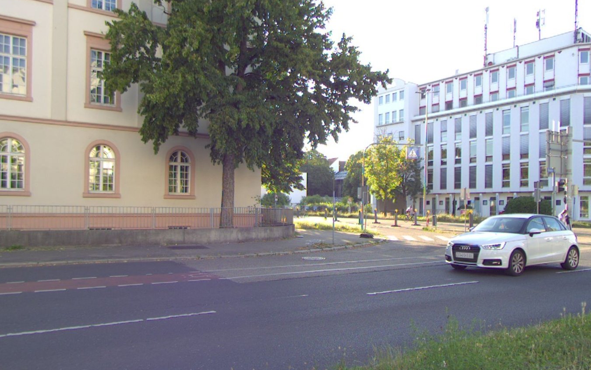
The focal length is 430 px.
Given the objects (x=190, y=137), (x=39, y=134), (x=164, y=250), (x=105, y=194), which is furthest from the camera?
(x=190, y=137)

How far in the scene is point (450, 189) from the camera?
68.8 m

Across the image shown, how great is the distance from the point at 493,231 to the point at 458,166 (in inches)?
2327

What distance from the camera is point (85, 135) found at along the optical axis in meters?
18.6

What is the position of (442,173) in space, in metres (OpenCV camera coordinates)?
(23.63, -1.72, 70.96)

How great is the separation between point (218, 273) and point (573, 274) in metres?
8.01

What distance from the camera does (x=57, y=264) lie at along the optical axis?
10.9m

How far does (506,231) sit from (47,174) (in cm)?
1714

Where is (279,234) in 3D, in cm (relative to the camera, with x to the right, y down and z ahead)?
(-77, 225, 2035)

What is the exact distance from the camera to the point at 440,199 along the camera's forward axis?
70132 mm

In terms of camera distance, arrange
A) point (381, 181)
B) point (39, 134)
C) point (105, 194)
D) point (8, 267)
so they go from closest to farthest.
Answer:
point (8, 267) → point (39, 134) → point (105, 194) → point (381, 181)

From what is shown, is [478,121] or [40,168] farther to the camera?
[478,121]

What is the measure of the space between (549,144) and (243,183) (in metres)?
18.6

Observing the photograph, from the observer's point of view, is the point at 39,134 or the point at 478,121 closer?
the point at 39,134

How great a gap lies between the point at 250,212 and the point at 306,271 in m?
12.8

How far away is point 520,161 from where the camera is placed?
61029 mm

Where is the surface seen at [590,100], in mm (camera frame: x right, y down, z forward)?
(35960, -9792, 54802)

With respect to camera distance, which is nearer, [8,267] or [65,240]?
[8,267]

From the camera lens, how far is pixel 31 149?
57.2 feet

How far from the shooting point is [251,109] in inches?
632

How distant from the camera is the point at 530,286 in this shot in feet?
26.7

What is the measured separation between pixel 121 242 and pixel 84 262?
3798 mm

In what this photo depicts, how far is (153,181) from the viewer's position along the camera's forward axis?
20.1 metres
